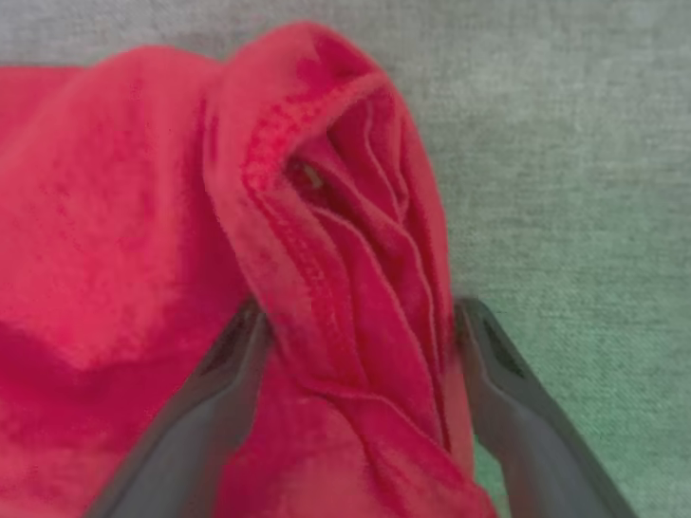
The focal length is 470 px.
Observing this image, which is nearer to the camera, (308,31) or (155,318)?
(308,31)

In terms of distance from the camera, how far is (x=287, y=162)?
82mm

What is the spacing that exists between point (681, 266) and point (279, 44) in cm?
8.6

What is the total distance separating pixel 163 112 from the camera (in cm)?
8.7

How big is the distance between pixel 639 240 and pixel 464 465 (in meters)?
0.057

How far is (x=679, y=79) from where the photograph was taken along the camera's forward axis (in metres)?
0.083

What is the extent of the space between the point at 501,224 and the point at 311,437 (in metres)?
0.060

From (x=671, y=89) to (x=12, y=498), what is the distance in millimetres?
165

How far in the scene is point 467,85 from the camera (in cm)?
8.9

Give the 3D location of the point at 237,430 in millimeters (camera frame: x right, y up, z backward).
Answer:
(-18, -29, -83)

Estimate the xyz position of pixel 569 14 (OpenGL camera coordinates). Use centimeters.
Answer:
(4.2, 4.6, -8.4)

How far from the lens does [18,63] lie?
10.4cm

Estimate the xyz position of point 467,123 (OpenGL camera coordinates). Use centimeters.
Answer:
(2.4, 2.6, -9.0)

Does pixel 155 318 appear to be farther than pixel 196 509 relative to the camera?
Yes

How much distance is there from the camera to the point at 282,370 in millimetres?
99

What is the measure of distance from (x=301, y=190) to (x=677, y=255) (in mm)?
73

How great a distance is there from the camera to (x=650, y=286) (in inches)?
3.59

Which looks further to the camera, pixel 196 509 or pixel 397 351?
pixel 397 351

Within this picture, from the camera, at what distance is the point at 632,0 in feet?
0.268

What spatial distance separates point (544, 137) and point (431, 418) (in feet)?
0.194

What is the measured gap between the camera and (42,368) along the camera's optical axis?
0.112 m
